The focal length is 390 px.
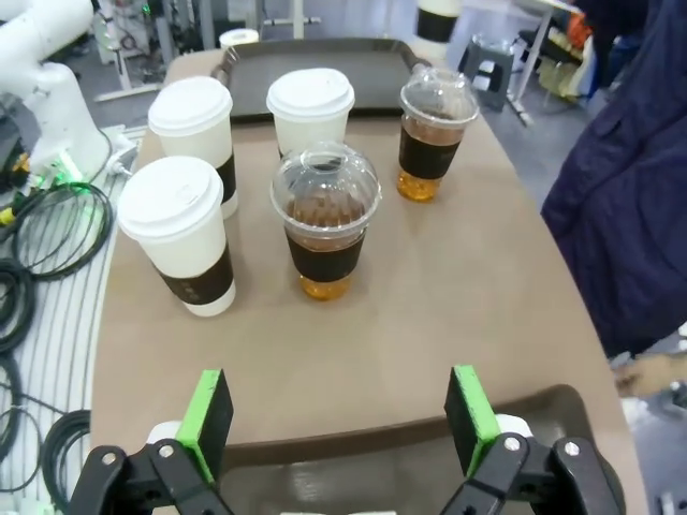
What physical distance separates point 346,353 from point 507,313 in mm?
194

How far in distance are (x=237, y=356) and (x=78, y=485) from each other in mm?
316

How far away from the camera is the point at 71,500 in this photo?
0.063 m

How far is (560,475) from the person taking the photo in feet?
0.254

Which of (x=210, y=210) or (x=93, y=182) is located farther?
(x=93, y=182)

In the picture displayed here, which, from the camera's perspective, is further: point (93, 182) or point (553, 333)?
point (93, 182)

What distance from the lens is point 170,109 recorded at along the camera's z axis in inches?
13.28

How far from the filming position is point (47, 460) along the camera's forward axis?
15.38 inches

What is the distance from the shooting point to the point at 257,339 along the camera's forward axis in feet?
1.281

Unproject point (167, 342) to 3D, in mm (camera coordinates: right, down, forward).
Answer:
(-187, 80, 380)

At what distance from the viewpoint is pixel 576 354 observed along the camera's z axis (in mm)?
398

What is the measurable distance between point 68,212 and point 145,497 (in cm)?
77.7

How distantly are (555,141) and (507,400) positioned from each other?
2314 millimetres

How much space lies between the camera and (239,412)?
347mm

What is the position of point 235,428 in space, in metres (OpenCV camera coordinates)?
(-0.103, 0.153, 0.338)

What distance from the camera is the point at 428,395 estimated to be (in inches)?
14.47

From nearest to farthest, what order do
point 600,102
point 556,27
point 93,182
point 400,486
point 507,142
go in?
point 400,486 → point 93,182 → point 507,142 → point 556,27 → point 600,102

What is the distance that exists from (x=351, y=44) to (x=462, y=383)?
803 mm

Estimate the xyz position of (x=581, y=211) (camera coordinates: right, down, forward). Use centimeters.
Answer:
(36.4, -8.6, 51.7)

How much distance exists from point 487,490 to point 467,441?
33 mm

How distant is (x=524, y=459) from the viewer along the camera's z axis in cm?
8.3

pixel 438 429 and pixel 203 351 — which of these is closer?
pixel 438 429

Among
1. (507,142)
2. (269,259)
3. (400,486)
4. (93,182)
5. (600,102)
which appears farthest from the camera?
(600,102)
